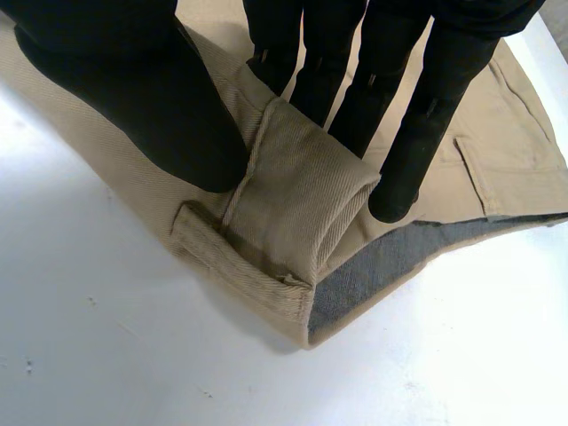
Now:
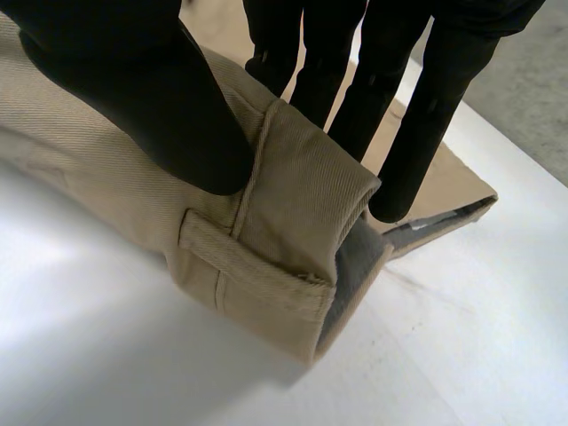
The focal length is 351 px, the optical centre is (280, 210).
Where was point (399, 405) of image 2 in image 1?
[412, 294]
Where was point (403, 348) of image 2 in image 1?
[430, 257]
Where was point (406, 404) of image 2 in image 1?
[417, 296]
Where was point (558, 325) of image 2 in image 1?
out of view
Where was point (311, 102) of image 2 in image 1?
on the gripper
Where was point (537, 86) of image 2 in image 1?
out of view
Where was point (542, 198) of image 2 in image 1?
out of view
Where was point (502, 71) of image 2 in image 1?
out of view
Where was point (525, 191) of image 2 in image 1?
out of view
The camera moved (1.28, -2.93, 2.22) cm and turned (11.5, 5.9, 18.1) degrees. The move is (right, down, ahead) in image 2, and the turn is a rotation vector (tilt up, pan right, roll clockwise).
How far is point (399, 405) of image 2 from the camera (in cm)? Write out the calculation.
Match in image 1: (412, 294)
Lens distortion: small
Without the rotation = (412, 294) rotated by (-11.5, -5.9, -18.1) degrees = (410, 325)
Disparity in y = 325 − 405 = -80 px
Pixels from centre = 325 − 210 = 115 px
Depth = (focal length × move down − pixels from centre × move ahead) ÷ disparity = (351 × (-2.93) − 115 × 2.22) ÷ (-80) = (-1028.43 − 255.3) ÷ (-80) = -1283.73 ÷ (-80) = 16.0 cm
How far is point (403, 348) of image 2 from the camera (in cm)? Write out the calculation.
Match in image 1: (430, 257)
Lens distortion: small
Without the rotation = (430, 257) rotated by (-11.5, -5.9, -18.1) degrees = (412, 283)
Disparity in y = 283 − 348 = -65 px
Pixels from centre = 283 − 210 = 73 px
Depth = (focal length × move down − pixels from centre × move ahead) ÷ disparity = (351 × (-2.93) − 73 × 2.22) ÷ (-65) = (-1028.43 − 162.06) ÷ (-65) = -1190.49 ÷ (-65) = 18.3 cm
